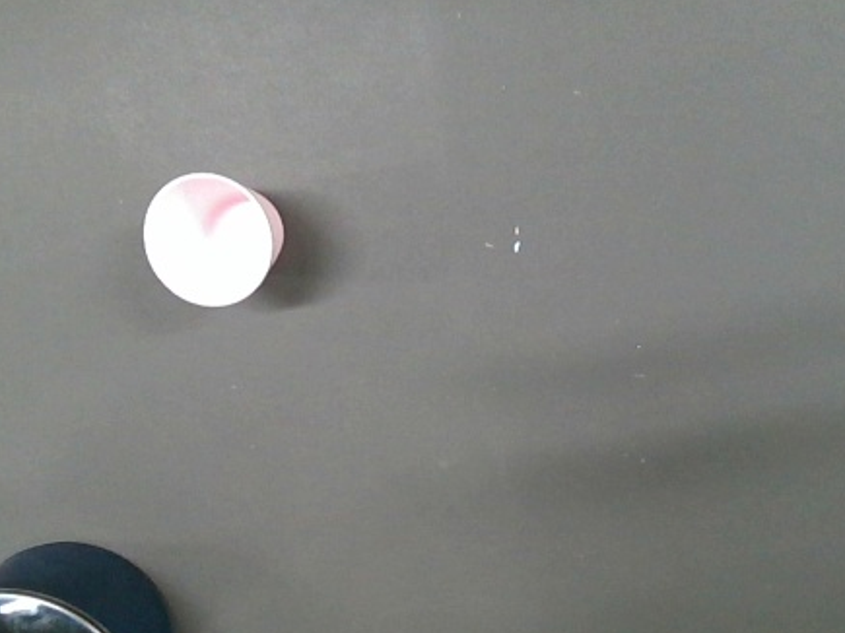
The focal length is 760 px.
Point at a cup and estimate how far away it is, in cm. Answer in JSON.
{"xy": [212, 235], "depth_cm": 50.9}
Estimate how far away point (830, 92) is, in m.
0.48
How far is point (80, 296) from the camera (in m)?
0.54
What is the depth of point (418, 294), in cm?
52.9
